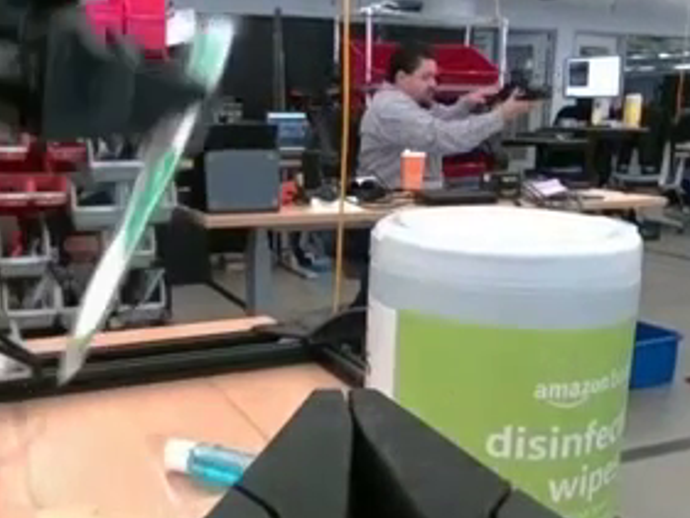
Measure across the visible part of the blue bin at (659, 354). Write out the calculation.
Physical size ≈ 24.3 cm
Edge pixels: (654, 325), (654, 386)
Size in the image = 386 - 325 = 61 px
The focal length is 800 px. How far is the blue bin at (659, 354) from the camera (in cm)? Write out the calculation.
Distance = focal length * physical size / size in the image = 800 * 24.3 / 61 = 318.7 cm
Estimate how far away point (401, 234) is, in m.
0.304
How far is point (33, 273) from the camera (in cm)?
221.7
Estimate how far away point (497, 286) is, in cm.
28.7
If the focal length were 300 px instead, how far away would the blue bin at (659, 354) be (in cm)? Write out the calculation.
Distance = focal length * physical size / size in the image = 300 * 24.3 / 61 = 119.5 cm
